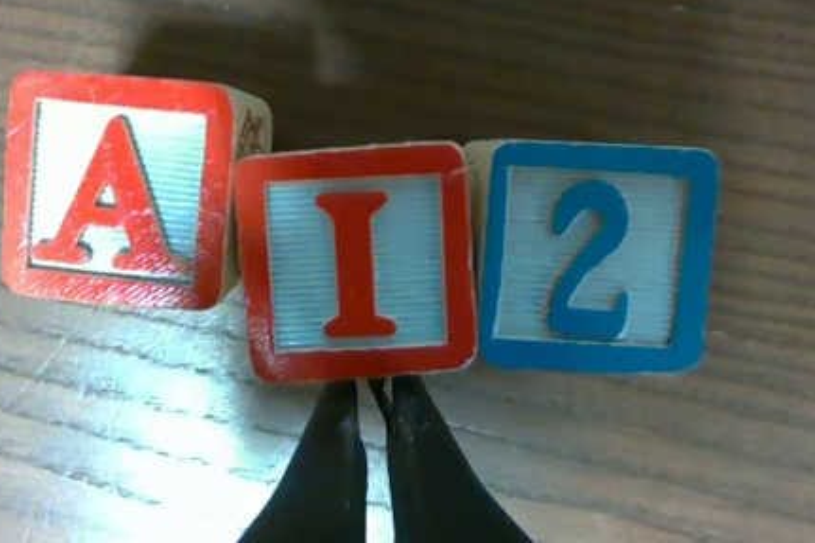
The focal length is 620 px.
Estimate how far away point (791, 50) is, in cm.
10.6
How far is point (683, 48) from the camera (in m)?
0.106
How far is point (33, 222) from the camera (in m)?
0.080
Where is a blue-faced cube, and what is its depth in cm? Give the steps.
Location: (594, 210)
Edges: (476, 254), (710, 260)
Apparent size = sqrt((710 - 476)^2 + (260 - 254)^2) = 234 px
Real size ≈ 3.0 cm
Depth = focal length * real size / apparent size = 620 * 3.0 / 234 = 7.9 cm
